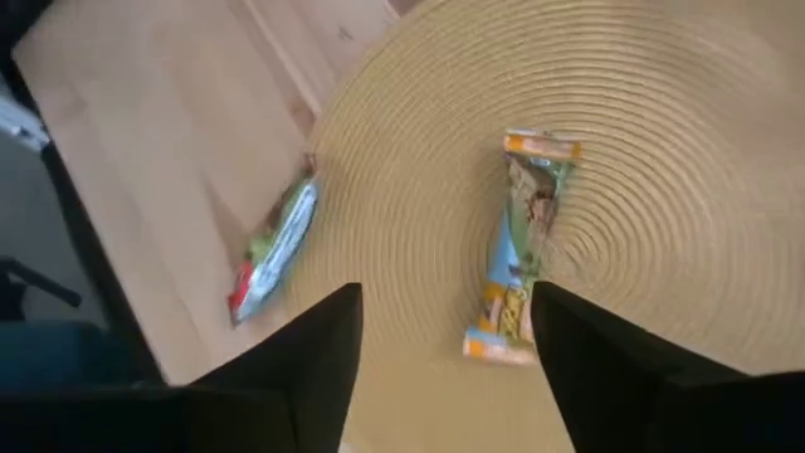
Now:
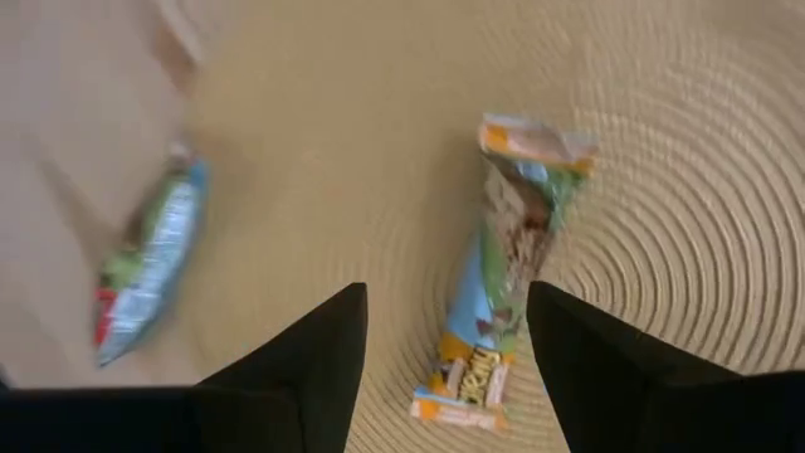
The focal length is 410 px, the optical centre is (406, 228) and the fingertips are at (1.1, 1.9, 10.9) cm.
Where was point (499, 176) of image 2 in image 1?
[518, 165]
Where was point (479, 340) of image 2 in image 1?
[511, 280]
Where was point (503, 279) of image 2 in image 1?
[525, 232]
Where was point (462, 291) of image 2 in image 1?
[497, 247]
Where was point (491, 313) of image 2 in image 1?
[518, 259]
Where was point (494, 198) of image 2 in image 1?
[515, 178]
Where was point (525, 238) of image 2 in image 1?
[538, 204]
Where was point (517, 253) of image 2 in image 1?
[533, 215]
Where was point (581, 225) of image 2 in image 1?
[577, 199]
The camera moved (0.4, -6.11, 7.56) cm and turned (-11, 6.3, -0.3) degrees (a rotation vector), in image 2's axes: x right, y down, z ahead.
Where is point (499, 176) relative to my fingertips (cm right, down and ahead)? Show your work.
In image 1: (518, 165)
Lens distortion: small
Corrected for the turn = (518, 165) rotated by (11, -6.3, 0.3) degrees = (475, 84)
Disparity in y = 84 - 176 = -92 px
Pixels from centre = 84 - 228 = -144 px
Depth = (focal length * move down - pixels from centre * move ahead) / disparity = (410 * (-6.11) - (-144) * 7.56) / (-92) = (-2505.1 - (-1088.64)) / (-92) = -1416.46 / (-92) = 15.4 cm
Right of the camera = (x - centre x) * depth / focal length = (499 - 406) * 15.4 / 410 = 3.5 cm
Down from the camera = (y - centre y) * depth / focal length = (176 - 228) * 15.4 / 410 = -2.0 cm
Offset = (right, down, depth) - fingertips = (3.5, -2.0, 15.4) - (1.1, 1.9, 10.9) = (2.4, -3.9, 4.5) cm
Would closing now pinch that exact spot? no
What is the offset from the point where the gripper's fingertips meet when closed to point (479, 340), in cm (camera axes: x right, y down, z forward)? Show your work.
In image 1: (511, 280)
Lens distortion: small
Corrected for the turn = (511, 280) rotated by (11, -6.3, 0.3) degrees = (463, 201)
Disparity in y = 201 - 340 = -139 px
Pixels from centre = 201 - 228 = -27 px
Depth = (focal length * move down - pixels from centre * move ahead) / disparity = (410 * (-6.11) - (-27) * 7.56) / (-139) = (-2505.1 - (-204.12)) / (-139) = -2300.98 / (-139) = 16.6 cm
Right of the camera = (x - centre x) * depth / focal length = (479 - 406) * 16.6 / 410 = 3.0 cm
Down from the camera = (y - centre y) * depth / focal length = (340 - 228) * 16.6 / 410 = 4.5 cm
Offset = (right, down, depth) - fingertips = (3.0, 4.5, 16.6) - (1.1, 1.9, 10.9) = (1.9, 2.6, 5.7) cm
Would closing now pinch that exact spot? no
